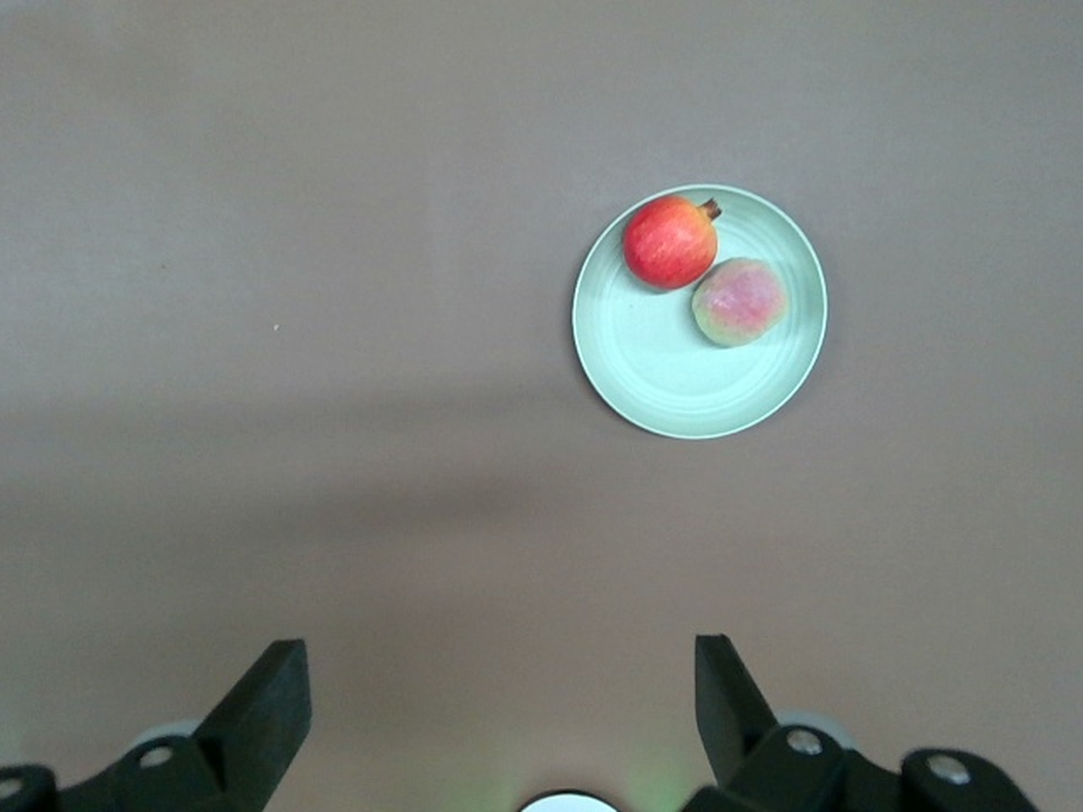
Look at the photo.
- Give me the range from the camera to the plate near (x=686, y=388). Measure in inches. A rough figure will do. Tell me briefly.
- About 24 inches from the camera.
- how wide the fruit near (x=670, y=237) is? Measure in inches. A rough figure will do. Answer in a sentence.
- That'd be about 3 inches.
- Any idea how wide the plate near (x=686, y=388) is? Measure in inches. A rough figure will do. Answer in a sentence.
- I'd say 9 inches.
